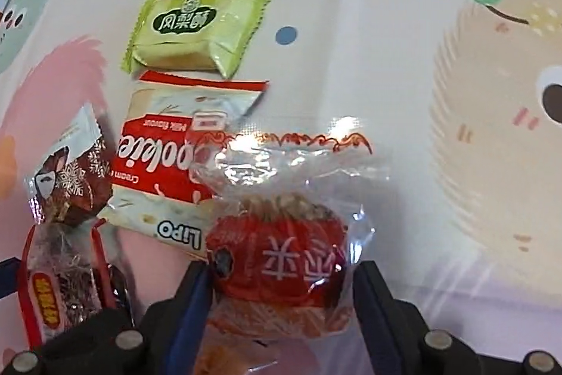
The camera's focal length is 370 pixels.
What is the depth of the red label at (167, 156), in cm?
15.7
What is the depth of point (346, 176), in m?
0.121
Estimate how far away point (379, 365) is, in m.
0.084
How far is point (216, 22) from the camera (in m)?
0.154
